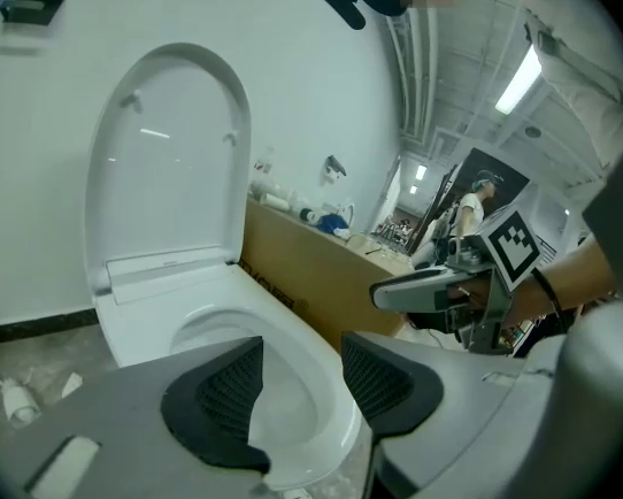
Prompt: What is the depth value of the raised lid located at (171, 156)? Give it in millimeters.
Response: About 274 mm

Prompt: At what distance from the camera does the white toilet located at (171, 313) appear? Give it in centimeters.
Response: About 26.3 cm

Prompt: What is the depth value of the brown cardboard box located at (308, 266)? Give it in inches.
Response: About 17.3 in

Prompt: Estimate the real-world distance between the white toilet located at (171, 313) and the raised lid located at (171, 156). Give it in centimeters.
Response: About 32.7 cm

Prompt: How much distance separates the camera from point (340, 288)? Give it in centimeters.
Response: About 40.8 cm

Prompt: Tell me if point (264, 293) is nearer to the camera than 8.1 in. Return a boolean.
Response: False

